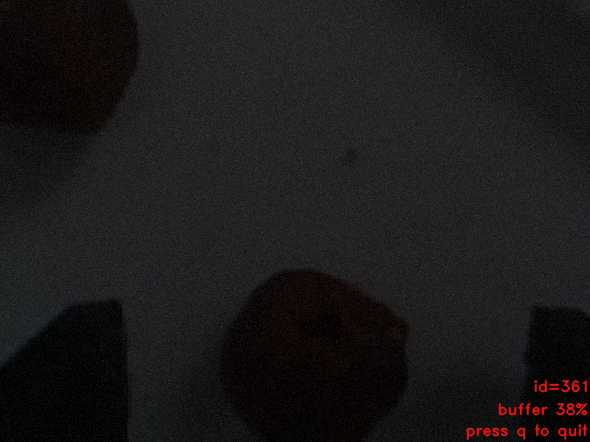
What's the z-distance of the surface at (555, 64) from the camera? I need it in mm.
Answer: roughly 127 mm
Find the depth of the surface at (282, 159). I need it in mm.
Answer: roughly 136 mm
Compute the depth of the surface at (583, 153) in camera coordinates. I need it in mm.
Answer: roughly 129 mm
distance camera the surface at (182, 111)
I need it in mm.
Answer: roughly 138 mm
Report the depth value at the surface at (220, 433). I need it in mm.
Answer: roughly 142 mm
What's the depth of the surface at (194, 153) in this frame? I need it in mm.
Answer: roughly 138 mm
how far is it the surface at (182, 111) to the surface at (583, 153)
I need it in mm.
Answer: roughly 59 mm
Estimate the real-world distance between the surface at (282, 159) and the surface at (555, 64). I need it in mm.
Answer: roughly 41 mm
